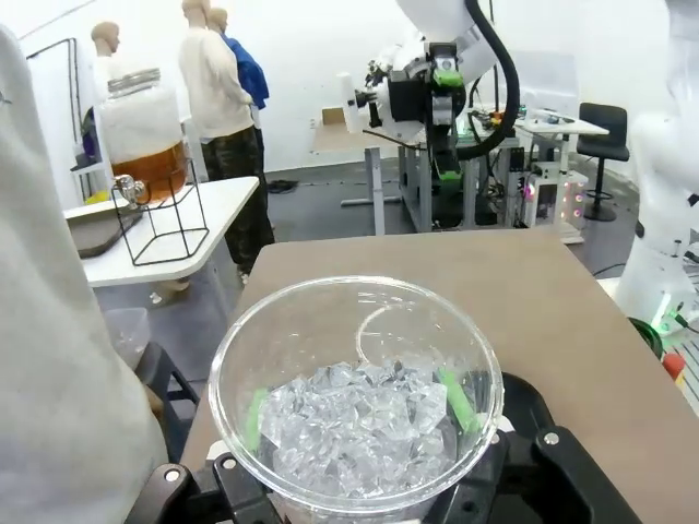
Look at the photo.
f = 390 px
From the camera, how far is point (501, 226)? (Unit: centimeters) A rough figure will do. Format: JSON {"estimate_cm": 248}
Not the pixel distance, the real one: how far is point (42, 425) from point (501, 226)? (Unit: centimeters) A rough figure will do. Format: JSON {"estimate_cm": 261}
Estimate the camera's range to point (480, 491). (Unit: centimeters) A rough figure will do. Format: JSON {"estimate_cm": 8}
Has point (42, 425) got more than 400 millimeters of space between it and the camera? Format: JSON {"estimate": false}
